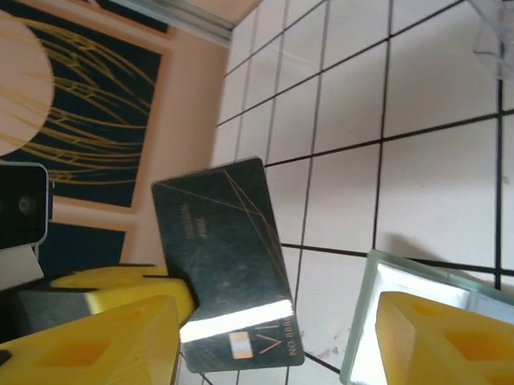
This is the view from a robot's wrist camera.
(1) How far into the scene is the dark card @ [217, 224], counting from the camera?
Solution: 6.0 inches.
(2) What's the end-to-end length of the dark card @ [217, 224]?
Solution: 3.3 inches.
